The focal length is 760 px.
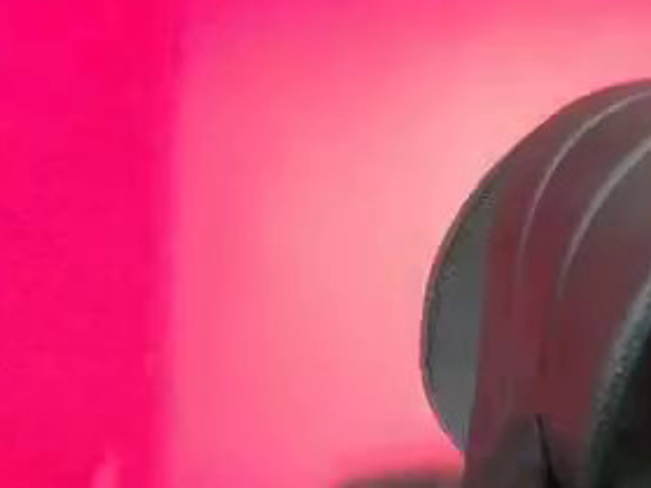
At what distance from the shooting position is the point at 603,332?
8.3cm

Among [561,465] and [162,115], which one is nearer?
[561,465]

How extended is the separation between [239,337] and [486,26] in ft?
0.756

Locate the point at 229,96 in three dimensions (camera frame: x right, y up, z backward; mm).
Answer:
(-51, 83, -461)

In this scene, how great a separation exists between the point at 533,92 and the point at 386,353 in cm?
17.3

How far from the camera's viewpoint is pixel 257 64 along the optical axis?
1.528 ft

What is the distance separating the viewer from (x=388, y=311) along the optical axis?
0.392 m

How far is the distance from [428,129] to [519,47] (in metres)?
0.075

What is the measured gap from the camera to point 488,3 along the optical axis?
0.455 m

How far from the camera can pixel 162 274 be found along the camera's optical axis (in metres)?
0.421

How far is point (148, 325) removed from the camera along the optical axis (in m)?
0.406

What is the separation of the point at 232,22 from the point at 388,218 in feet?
0.520

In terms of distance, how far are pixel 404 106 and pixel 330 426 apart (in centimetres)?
18.6

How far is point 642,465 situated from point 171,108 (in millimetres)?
415

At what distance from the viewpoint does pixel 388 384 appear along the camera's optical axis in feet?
1.239

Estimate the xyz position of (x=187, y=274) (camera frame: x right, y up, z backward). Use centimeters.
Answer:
(-7.0, -1.7, -42.3)

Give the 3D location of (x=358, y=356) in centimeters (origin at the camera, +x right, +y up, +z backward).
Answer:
(1.8, -5.7, -38.7)

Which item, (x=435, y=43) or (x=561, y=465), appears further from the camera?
(x=435, y=43)

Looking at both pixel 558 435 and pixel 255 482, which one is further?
pixel 255 482

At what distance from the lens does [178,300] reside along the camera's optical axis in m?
0.419

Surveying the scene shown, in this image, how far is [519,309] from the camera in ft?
0.382
